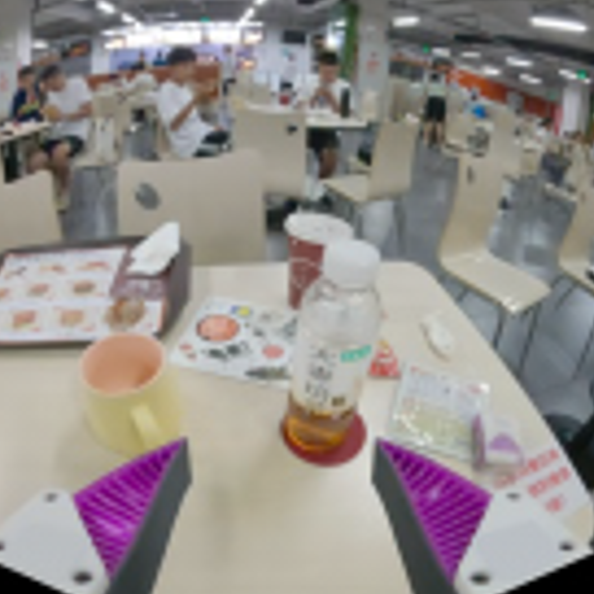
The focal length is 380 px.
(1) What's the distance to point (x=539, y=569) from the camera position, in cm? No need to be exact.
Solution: 5 centimetres.
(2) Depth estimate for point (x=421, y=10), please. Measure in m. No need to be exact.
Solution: 5.90 metres or so.
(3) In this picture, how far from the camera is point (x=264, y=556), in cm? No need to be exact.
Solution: About 26 centimetres.
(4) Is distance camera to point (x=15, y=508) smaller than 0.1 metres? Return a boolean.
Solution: false
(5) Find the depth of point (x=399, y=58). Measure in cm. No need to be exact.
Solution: About 625 centimetres from the camera.
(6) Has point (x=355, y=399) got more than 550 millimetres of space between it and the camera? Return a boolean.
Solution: false
